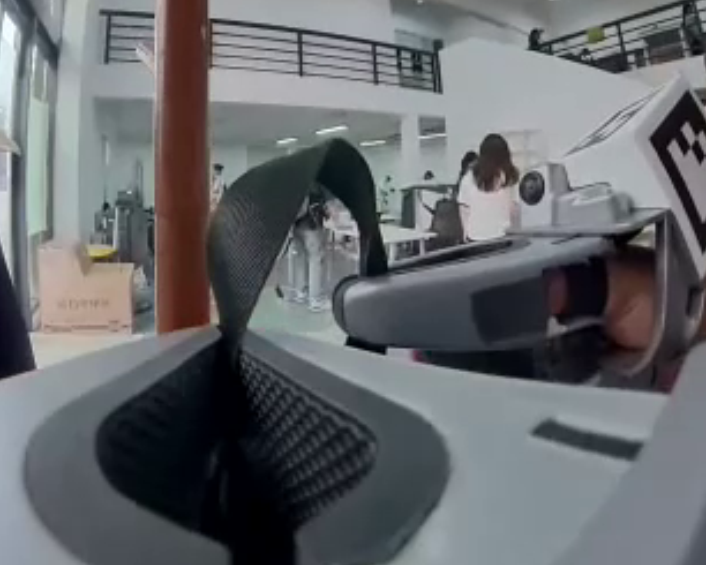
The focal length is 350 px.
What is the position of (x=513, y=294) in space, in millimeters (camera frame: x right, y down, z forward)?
(53, 6, 124)

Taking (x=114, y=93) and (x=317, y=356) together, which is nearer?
(x=317, y=356)

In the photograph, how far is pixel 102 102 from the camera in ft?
10.477

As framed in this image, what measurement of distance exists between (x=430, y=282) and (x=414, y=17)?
23.549 feet

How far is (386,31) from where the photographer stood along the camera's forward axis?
515.1 centimetres

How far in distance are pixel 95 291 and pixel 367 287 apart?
107.07 inches

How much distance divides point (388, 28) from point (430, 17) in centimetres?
116.1

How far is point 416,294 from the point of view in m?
0.132

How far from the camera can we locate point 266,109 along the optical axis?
178.13 inches

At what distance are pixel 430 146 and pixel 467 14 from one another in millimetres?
2945

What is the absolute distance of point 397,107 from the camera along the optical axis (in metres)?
5.659

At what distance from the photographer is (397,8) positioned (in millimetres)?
5205

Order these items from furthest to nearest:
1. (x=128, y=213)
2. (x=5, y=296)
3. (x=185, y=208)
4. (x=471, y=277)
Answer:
(x=128, y=213), (x=5, y=296), (x=185, y=208), (x=471, y=277)

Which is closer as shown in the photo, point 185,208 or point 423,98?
point 185,208

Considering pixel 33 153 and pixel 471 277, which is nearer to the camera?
pixel 471 277

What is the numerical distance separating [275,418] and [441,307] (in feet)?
0.221

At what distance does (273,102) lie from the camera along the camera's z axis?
4.455 m

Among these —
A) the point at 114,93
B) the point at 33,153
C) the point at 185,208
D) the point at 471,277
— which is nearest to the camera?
the point at 471,277

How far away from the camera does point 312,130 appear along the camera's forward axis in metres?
5.585

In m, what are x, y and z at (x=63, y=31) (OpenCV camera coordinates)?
(-2.688, -2.341, 1.945)

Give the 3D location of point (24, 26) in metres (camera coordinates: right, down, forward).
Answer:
(-2.176, -1.668, 1.204)

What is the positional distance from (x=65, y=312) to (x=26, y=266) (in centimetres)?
46.6

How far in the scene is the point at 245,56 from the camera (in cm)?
404.2
